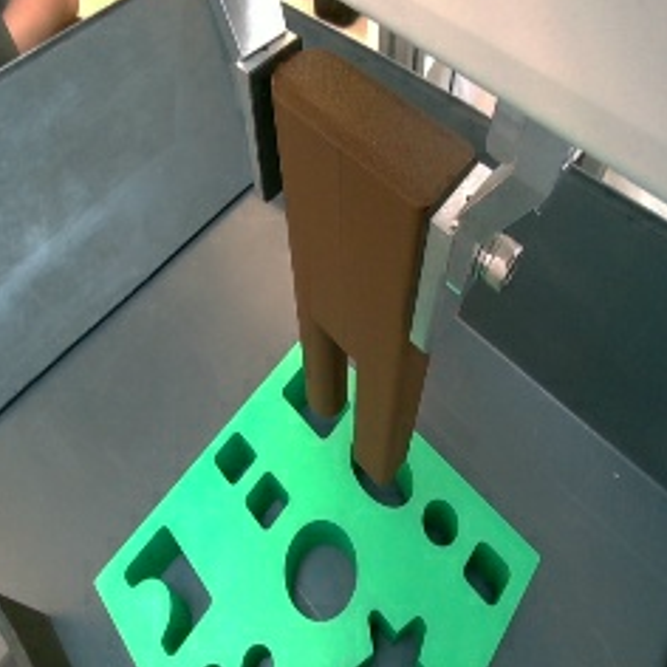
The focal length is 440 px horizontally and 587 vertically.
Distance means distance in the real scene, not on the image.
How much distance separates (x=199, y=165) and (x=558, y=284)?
40.2 cm

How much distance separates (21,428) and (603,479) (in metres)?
0.548

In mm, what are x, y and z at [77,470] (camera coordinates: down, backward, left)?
(97, -407, 240)

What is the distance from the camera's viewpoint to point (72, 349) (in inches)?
18.41

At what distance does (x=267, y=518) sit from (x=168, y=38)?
39.3 centimetres

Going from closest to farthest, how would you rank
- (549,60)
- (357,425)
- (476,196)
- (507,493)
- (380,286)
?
(549,60)
(476,196)
(380,286)
(357,425)
(507,493)

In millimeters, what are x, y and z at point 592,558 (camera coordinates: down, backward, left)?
(137, -359, -210)

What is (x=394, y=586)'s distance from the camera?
309mm

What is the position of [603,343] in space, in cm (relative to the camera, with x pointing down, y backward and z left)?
(0.6, -36.6, -22.3)

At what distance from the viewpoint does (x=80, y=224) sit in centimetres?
45.4

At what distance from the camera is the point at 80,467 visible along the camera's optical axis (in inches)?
16.06

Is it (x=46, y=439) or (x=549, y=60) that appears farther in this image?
(x=46, y=439)

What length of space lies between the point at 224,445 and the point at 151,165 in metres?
0.274

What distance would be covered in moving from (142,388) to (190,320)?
74 mm

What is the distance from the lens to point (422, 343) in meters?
0.135

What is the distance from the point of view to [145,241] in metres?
0.501

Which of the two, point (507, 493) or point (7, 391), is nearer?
point (507, 493)

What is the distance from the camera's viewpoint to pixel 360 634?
0.296 meters

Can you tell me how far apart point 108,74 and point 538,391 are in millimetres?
490

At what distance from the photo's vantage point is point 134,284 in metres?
0.498

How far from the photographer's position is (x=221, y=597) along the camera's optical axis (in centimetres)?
30.9

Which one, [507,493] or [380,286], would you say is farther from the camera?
[507,493]

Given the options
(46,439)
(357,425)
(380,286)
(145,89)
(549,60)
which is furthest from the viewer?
(145,89)
